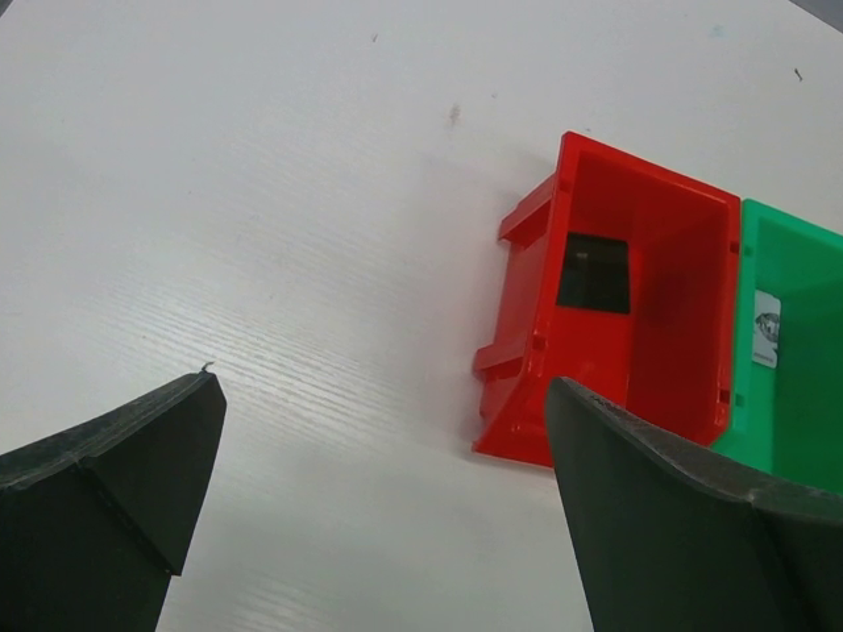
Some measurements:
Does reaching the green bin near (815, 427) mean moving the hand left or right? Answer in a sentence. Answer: Aligning the TCP with the green bin near (815, 427) requires a shift to the right.
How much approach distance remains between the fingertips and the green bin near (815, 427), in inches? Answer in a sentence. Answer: In the gripper's forward direction, the gap from the tips to the green bin near (815, 427) measures 4.1 in.
